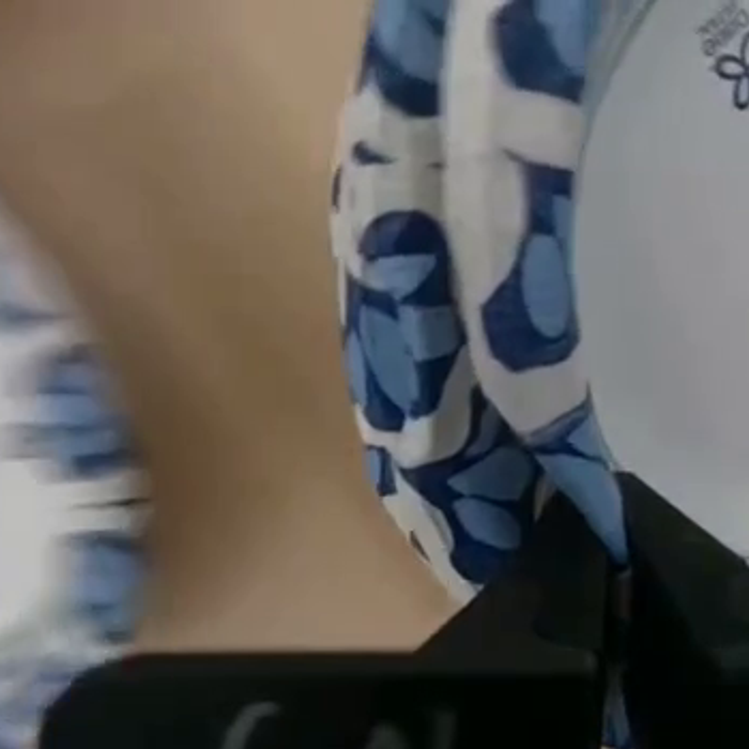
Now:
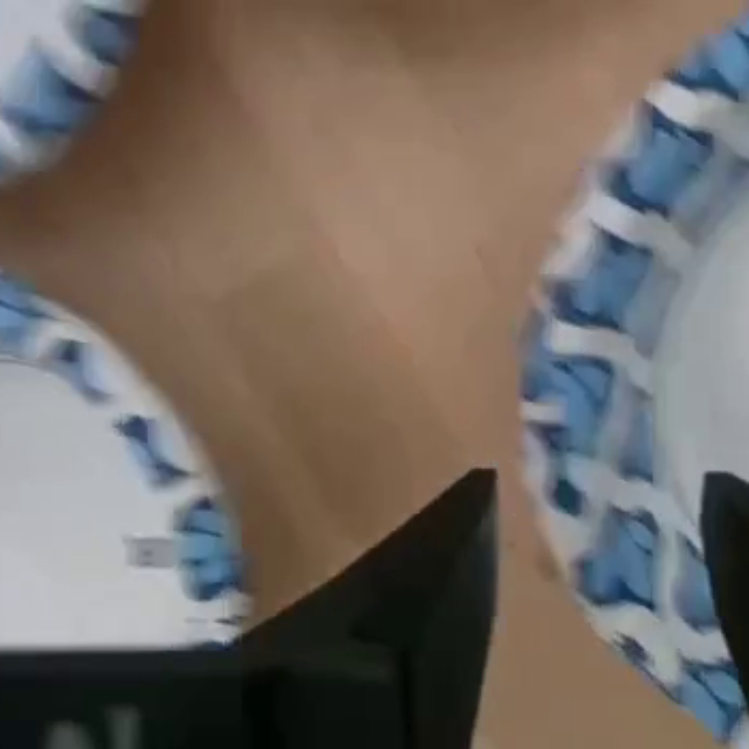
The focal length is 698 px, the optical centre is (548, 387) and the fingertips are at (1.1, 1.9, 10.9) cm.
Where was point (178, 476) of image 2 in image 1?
[31, 320]
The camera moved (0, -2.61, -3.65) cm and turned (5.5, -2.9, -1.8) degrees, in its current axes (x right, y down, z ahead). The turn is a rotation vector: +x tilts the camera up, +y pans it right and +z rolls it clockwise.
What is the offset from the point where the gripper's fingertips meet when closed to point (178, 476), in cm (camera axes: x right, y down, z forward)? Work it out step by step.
Same point in image 1: (31, 320)
Lens distortion: small
Without the rotation = (31, 320) rotated by (-5.5, 2.9, 1.8) degrees = (88, 373)
Parallax in y = 373 - 476 = -103 px
Pixels from centre = 373 - 387 = -14 px
Depth = (focal length × move down - pixels from centre × move ahead) / parallax = (698 × (-2.61) - (-14) × (-3.65)) / (-103) = (-1821.78 - 51.1) / (-103) = -1872.88 / (-103) = 18.2 cm
Right of the camera = (x - centre x) × depth / focal length = (178 - 548) × 18.2 / 698 = -9.6 cm
Down from the camera = (y - centre y) × depth / focal length = (476 - 387) × 18.2 / 698 = 2.3 cm
From the fingertips = (right, down, depth) - fingertips = (-9.6, 2.3, 18.2) - (1.1, 1.9, 10.9) = (-10.7, 0.4, 7.3) cm
Between the fingers? no
